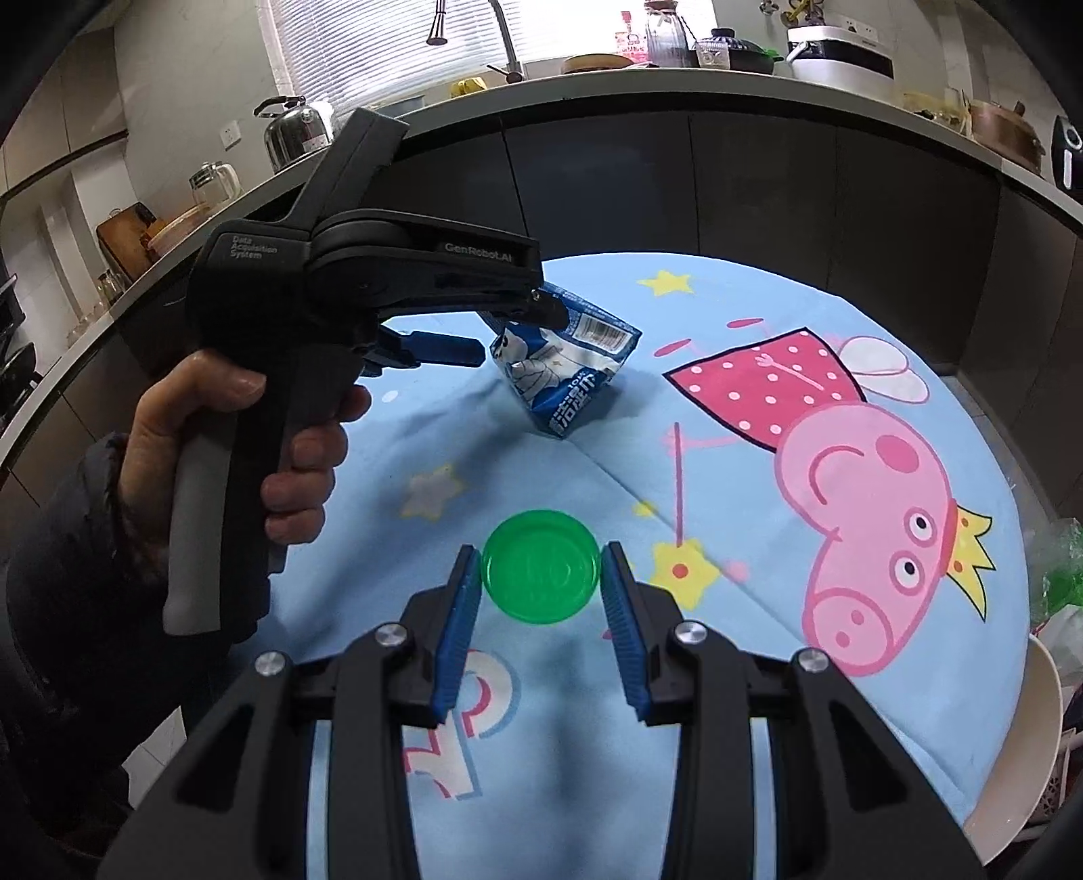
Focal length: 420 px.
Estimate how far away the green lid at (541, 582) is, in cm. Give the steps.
True size ≈ 3.6 cm
Edge pixels: (541, 510), (541, 625)
Apparent size = 625 − 510 = 115 px
Distance from the camera = focal length × true size ÷ apparent size = 420 × 3.6 ÷ 115 = 13.1 cm
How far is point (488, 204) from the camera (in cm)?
68.6
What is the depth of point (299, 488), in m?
0.12
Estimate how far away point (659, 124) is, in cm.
55.5
